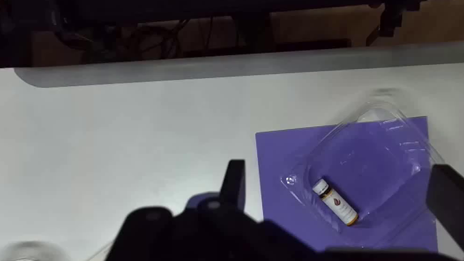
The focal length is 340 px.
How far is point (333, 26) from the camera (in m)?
1.284
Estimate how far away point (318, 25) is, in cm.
128.6
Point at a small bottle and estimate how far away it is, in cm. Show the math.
Location: (325, 191)
Edges: (316, 182), (355, 222)
Size in the image = sqrt((355 - 316)**2 + (222 - 182)**2) = 56 px
Physical size ~ 8.1 cm
Depth = focal length * physical size / size in the image = 340 * 8.1 / 56 = 49.2 cm
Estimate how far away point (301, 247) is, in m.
0.089
